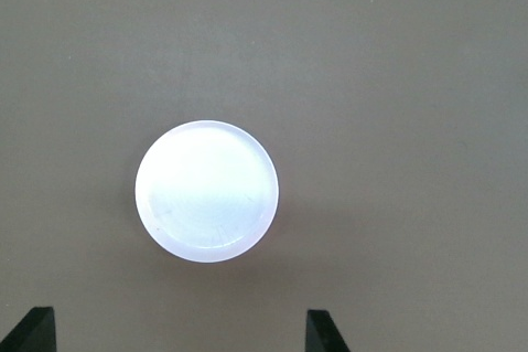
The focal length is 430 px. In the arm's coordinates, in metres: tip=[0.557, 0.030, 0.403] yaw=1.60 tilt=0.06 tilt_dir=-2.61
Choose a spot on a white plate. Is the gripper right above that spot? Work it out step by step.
White plate: pixel (206, 188)
Going straight down, the gripper lands at: (211, 191)
Offset right in the picture: about -0.006 m
Offset up in the picture: about 0.004 m
Picture right, in the arm's axes = (cos(yaw), sin(yaw)) = (cos(1.60), sin(1.60)) = (-0.029, 1.000)
Picture up, in the arm's axes = (-sin(yaw), cos(yaw)) = (-1.000, -0.029)
Move = offset right * picture right + offset up * picture up = -0.006 * (-0.029, 1.000) + 0.004 * (-1.000, -0.029) = (-0.004, -0.006) m
Goal = tip + move = (0.557, 0.030) + (-0.004, -0.006) = (0.553, 0.024) m
Distance to move = sqrt((-0.004)^2 + (-0.006)^2) = 0.007 m
Lined up (within 0.02 m)? 0.007 < 0.02, so yes
